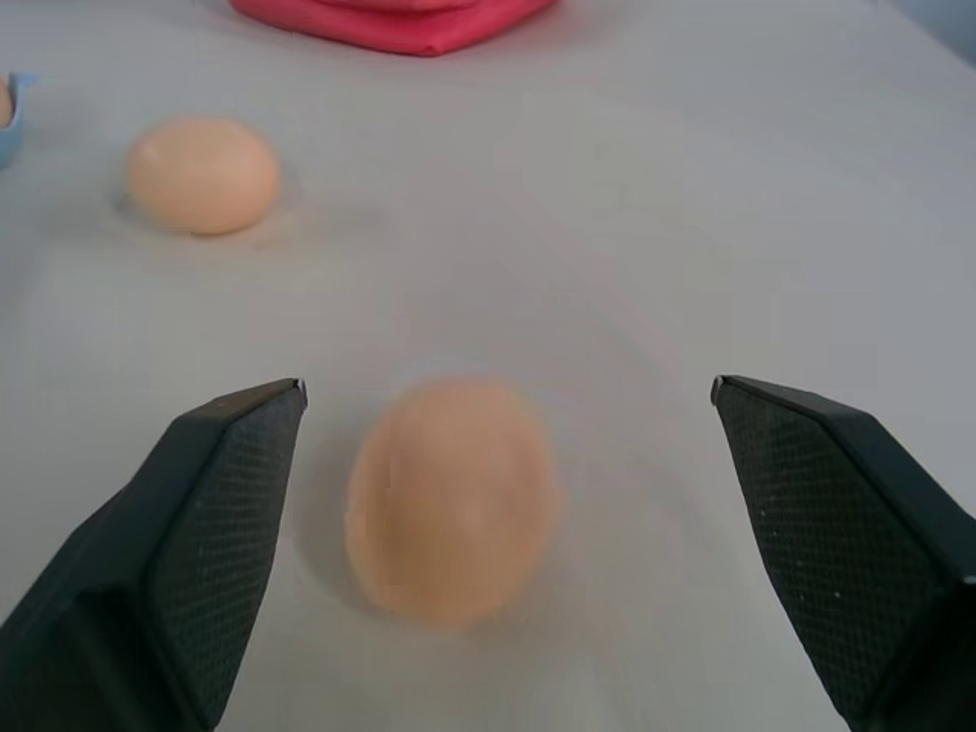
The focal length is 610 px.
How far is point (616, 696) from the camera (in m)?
0.113
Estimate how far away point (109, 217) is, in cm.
22.8
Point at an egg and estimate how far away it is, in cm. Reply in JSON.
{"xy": [202, 174], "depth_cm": 19.5}
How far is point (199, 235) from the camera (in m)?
0.224
